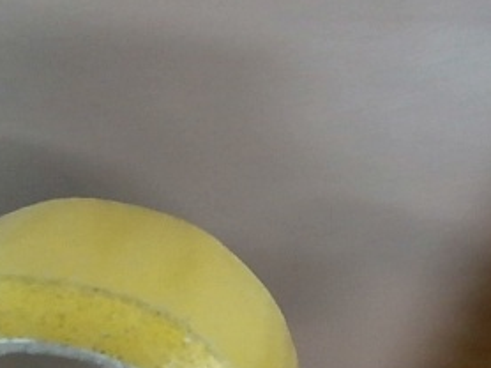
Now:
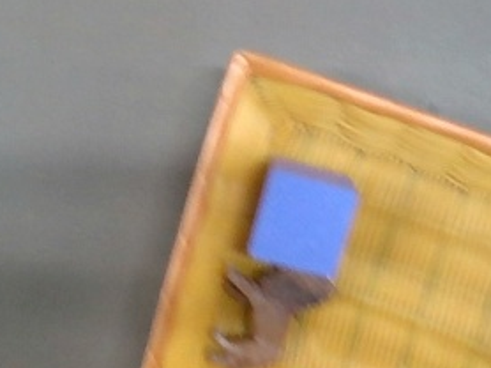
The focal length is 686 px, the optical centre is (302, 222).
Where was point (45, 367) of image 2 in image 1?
out of view
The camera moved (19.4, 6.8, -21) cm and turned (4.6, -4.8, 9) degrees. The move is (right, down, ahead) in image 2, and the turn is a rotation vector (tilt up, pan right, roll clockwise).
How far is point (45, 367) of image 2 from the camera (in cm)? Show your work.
Match in image 1: out of view, so can't triangulate
Depth ~ 52.8 cm
